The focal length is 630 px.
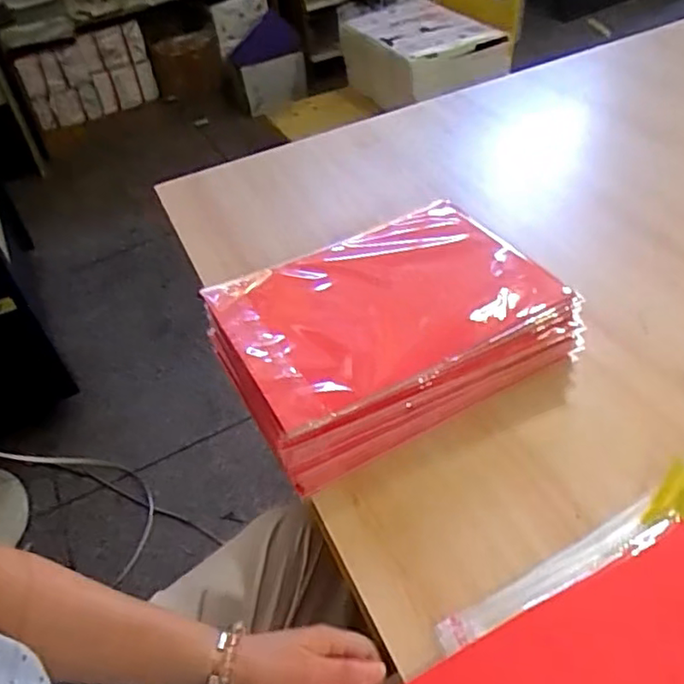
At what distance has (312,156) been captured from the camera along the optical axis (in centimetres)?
94.4

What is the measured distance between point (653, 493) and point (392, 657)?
244mm

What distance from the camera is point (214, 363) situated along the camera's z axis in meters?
1.68

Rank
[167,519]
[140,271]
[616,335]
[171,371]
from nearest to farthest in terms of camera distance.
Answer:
[616,335], [167,519], [171,371], [140,271]

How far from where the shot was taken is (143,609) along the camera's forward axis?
43.3 cm

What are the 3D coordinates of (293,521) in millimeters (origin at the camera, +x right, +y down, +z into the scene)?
(-50, 186, 651)

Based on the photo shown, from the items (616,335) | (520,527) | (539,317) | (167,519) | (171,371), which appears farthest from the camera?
(171,371)

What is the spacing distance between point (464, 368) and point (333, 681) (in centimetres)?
26.9

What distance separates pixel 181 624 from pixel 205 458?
1.10m

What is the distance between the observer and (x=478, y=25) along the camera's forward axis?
210.3 centimetres

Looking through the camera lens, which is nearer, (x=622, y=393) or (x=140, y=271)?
(x=622, y=393)

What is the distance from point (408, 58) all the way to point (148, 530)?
5.351 ft

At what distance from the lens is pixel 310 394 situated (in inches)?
20.64

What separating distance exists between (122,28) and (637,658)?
2749 millimetres

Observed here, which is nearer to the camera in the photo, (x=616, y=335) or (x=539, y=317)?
(x=539, y=317)

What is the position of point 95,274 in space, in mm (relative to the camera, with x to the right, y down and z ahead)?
(-869, -236, 2212)

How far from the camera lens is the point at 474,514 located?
1.676ft

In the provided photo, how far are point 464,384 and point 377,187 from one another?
1.419ft

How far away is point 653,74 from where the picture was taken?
94.2 cm

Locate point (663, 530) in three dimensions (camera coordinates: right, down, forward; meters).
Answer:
(0.242, 0.142, 0.476)

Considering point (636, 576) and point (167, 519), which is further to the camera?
point (167, 519)

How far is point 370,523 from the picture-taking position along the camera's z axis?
1.685ft

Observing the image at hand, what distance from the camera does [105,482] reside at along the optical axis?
149.2cm
